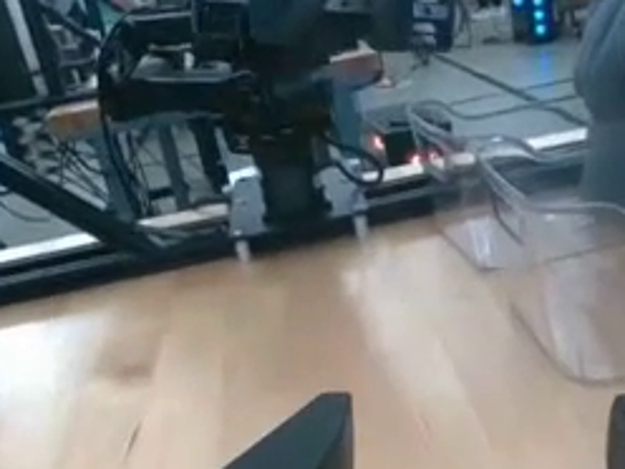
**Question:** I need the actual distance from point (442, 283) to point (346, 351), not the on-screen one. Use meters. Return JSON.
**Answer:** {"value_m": 0.111}

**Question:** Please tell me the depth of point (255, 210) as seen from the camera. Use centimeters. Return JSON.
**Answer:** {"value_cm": 78.8}

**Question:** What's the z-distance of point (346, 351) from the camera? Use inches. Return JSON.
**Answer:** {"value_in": 21.1}

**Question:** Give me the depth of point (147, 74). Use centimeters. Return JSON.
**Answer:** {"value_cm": 72.5}

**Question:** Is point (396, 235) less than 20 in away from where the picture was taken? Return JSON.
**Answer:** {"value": false}

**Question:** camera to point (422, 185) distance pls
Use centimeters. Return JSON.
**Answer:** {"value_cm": 79.7}

